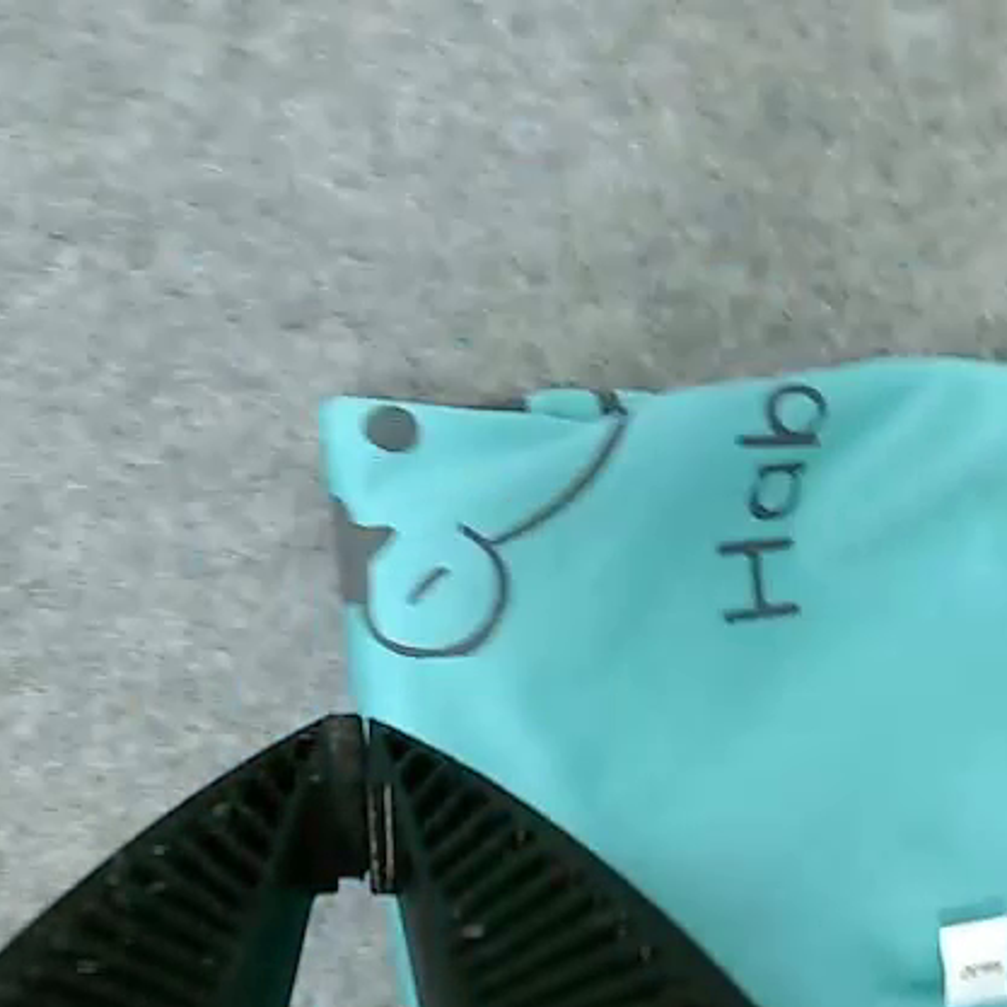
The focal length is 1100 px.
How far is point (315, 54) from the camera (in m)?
0.230
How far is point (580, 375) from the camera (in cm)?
23.2
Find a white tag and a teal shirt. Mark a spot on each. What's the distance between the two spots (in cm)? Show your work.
White tag: at (979, 959), depth ≈ 21.3 cm
Teal shirt: at (771, 723), depth ≈ 20.8 cm
Gap across the image ≈ 6.2 cm
Depth gap = 21.3 - 20.8 = 0.5 cm
Straight-line distance = √(gap across the image² + depth gap²) = √(6.2² + 0.5²) = 6.2 cm
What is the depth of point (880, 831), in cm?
21.2
